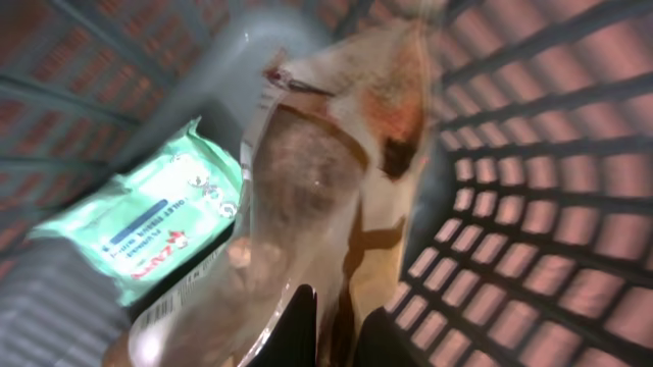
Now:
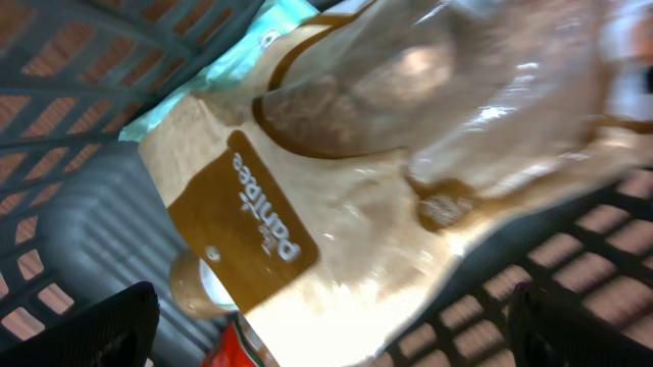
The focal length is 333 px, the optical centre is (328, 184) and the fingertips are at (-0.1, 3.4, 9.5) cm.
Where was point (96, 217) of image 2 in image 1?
[16, 330]
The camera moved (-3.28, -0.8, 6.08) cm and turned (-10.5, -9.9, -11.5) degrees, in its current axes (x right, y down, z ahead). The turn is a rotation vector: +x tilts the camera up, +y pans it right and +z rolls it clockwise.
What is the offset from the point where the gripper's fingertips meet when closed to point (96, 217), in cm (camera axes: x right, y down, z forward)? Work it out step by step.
Match in image 1: (16, 330)
Lens distortion: small
Corrected for the turn = (16, 330) rotated by (10.5, 9.9, 11.5) degrees = (107, 201)
Shift in y = 201 - 217 = -16 px
Pixels from centre = 201 - 184 = 17 px
Depth = (focal length * move down - pixels from centre * move ahead) / shift = (333 * (-0.8) - 17 * 6.08) / (-16) = (-266.4 - 103.36) / (-16) = -369.76 / (-16) = 23.1 cm
Right of the camera ≈ -16.3 cm
Down from the camera ≈ 2.4 cm
Offset = (right, down, depth) - fingertips = (-16.3, 2.4, 23.1) - (-0.1, 3.4, 9.5) = (-16.2, -1.0, 13.6) cm
Is that point where the fingertips would close? no
